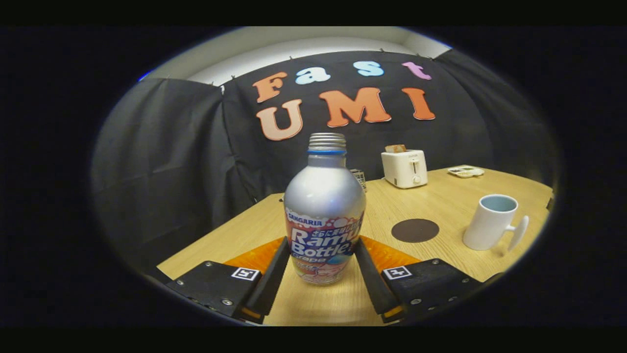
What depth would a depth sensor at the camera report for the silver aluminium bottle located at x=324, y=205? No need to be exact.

0.10 m

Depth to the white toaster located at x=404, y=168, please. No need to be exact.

0.53 m

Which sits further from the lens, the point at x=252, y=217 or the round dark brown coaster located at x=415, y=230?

The point at x=252, y=217

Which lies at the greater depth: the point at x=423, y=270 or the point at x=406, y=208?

The point at x=406, y=208

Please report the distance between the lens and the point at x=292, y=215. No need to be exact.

0.11 m

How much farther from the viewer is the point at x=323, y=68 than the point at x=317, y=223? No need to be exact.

0.71 m

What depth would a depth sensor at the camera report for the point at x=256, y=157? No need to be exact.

1.13 m

